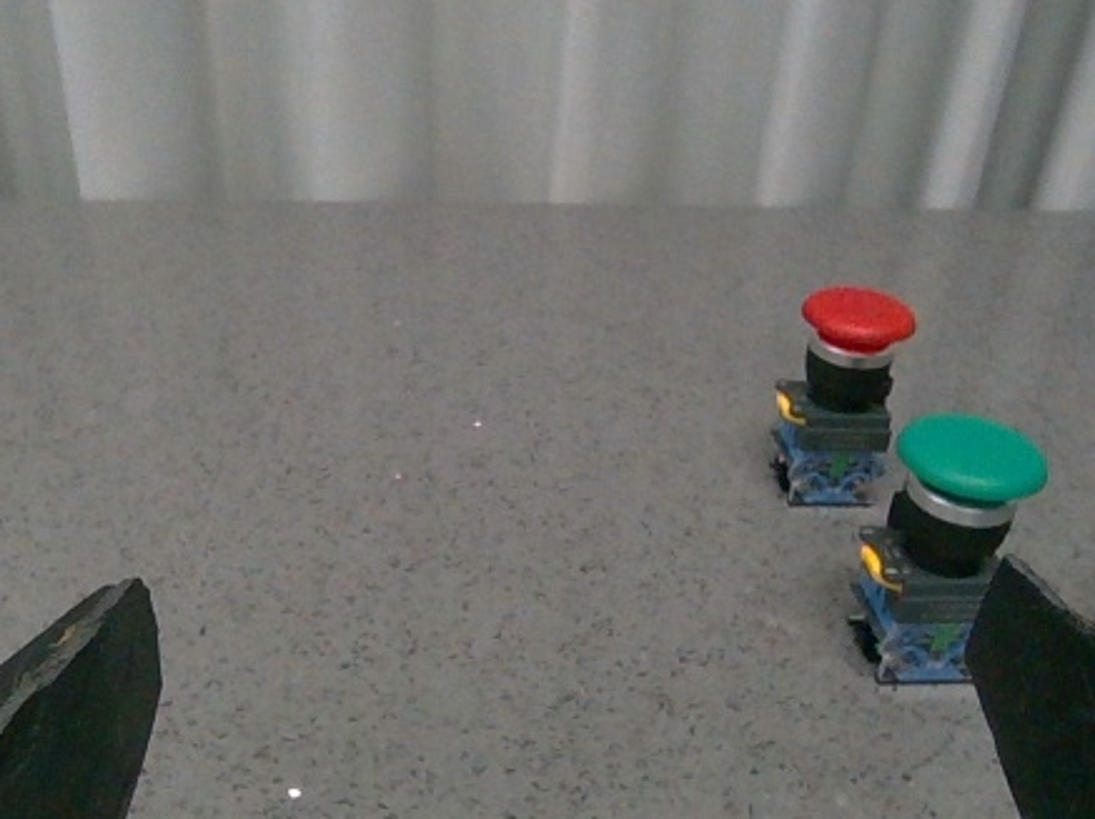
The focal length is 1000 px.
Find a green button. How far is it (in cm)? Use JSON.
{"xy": [965, 464], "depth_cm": 26.8}
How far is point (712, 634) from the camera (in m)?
0.316
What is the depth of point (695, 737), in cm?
28.0
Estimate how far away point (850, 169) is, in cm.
68.8
